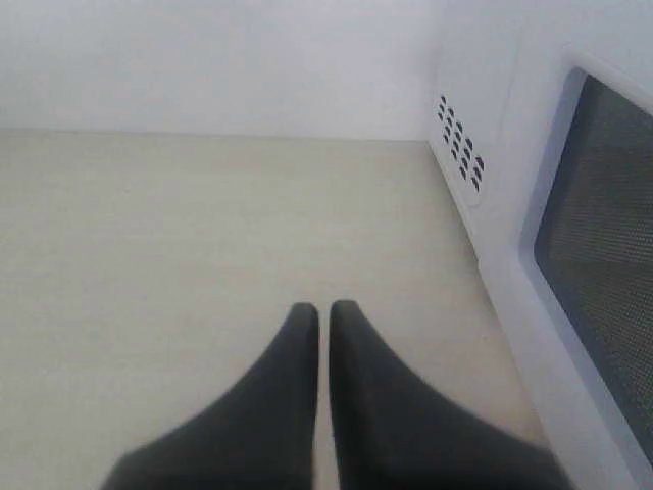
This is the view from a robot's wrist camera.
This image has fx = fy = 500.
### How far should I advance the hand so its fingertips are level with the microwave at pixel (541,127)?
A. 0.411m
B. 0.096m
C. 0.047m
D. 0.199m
D

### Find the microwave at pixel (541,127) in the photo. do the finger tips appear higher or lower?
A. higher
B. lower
B

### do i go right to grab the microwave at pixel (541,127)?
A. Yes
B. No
A

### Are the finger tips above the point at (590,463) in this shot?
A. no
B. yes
B

